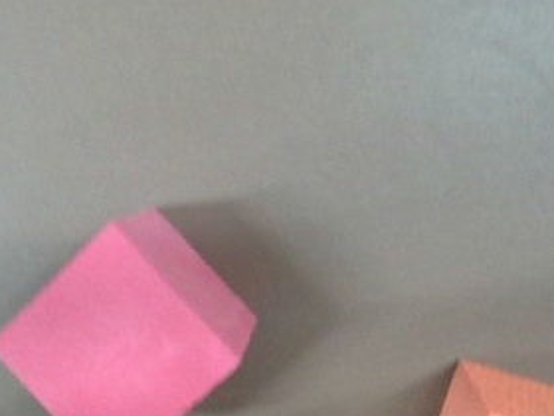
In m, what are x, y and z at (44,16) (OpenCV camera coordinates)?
(-0.089, -0.073, 0.291)

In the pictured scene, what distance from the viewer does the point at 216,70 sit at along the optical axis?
287 mm

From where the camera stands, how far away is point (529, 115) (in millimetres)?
279

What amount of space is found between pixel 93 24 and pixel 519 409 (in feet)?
0.666

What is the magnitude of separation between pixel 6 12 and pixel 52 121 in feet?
0.149

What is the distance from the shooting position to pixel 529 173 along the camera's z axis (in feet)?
0.922

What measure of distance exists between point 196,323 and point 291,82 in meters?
0.101

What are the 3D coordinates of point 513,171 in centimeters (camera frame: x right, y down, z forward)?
(8.5, -1.3, 28.1)

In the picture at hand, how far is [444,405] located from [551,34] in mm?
140

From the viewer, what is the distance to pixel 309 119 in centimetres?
28.6

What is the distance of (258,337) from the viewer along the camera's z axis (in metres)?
0.294

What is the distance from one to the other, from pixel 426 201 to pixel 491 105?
1.62 inches

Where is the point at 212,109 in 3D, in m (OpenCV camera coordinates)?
(-0.025, -0.037, 0.288)

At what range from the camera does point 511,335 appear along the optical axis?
287 mm

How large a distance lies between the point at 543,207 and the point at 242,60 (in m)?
0.122

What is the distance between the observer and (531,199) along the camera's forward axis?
282mm

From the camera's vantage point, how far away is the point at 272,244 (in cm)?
29.1

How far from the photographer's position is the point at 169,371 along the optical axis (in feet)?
0.778
